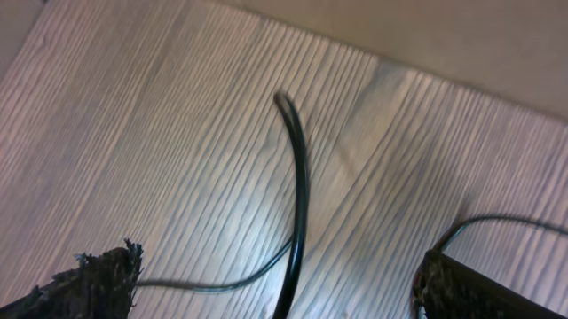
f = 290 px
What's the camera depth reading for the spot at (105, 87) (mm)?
303 mm
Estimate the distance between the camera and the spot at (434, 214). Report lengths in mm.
241 mm
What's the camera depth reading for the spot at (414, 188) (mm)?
246 mm
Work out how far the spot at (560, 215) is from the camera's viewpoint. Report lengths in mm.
228 mm
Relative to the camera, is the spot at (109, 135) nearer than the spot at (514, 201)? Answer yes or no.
no
